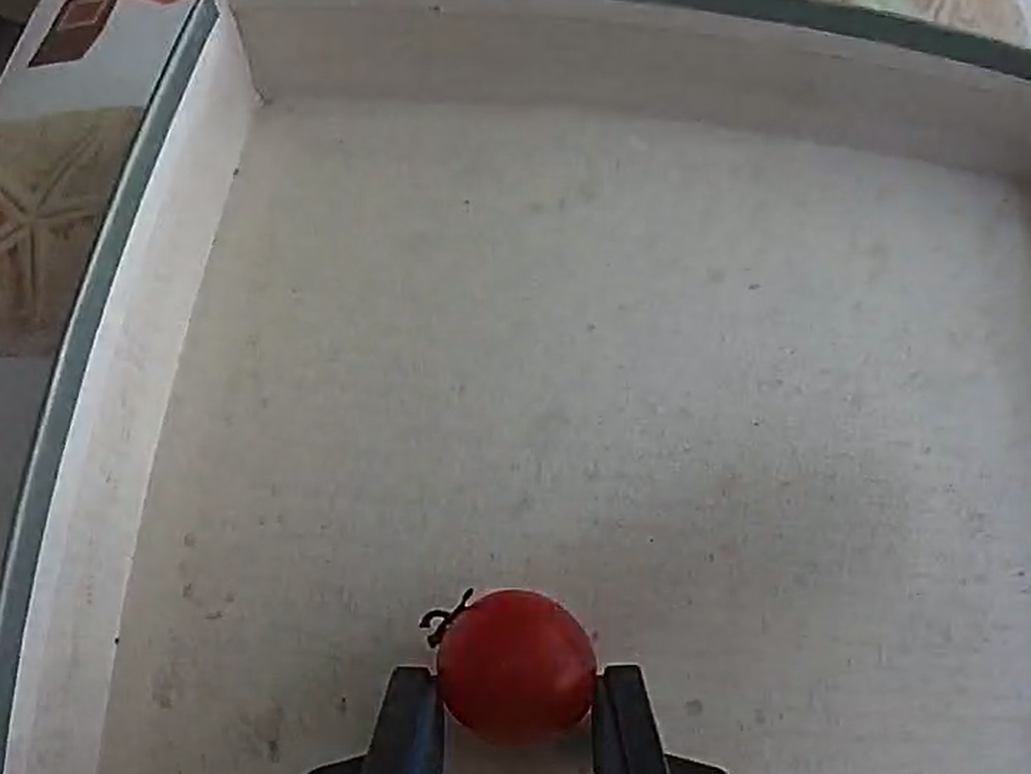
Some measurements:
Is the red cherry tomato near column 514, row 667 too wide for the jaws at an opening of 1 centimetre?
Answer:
Yes.
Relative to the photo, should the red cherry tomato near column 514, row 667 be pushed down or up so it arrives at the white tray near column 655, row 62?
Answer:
up
